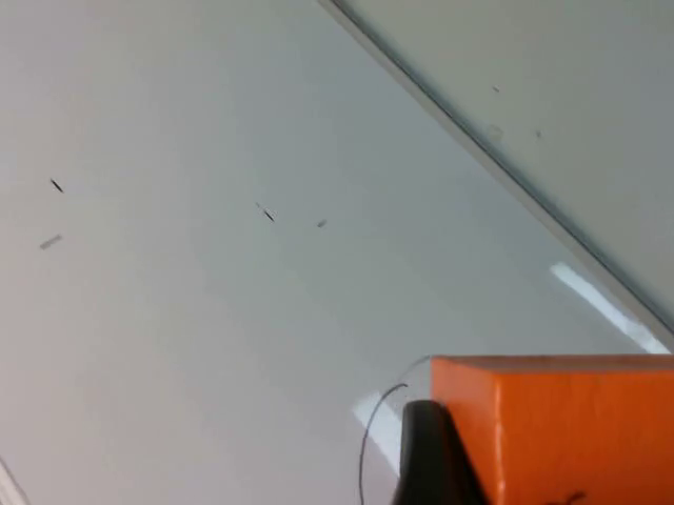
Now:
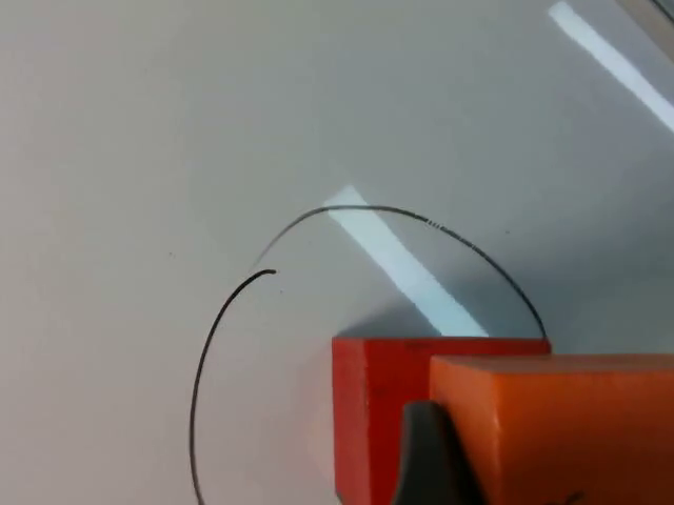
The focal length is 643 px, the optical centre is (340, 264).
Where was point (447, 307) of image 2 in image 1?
hidden
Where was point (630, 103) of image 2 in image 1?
[601, 324]
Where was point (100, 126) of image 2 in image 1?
[326, 312]
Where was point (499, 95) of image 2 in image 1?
[529, 313]
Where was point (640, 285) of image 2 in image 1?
hidden
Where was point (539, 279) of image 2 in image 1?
hidden
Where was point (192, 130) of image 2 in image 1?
[370, 317]
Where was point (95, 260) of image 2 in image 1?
[321, 377]
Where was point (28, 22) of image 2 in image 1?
[295, 261]
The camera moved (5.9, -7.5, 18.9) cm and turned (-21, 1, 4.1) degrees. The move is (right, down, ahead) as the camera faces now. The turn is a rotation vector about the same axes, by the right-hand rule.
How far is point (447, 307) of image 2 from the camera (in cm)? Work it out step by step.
Match in image 1: hidden, so can't triangulate
Depth by eye ≈ 22.4 cm
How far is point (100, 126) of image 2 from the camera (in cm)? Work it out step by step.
Match in image 1: (326, 312)
Lens distortion: small
Corrected for the turn = (326, 312) rotated by (21, -1, -4.1) degrees = (309, 72)
Shift in x = 309 − 100 = 209 px
Pixels from centre = 309 − 340 = -31 px
Depth = (focal length × move right − pixels from centre × move ahead) ÷ shift = (643 × 5.9 − (-31) × 18.9) ÷ 209 = (3793.7 − (-585.9)) ÷ 209 = 4379.6 ÷ 209 = 21.0 cm
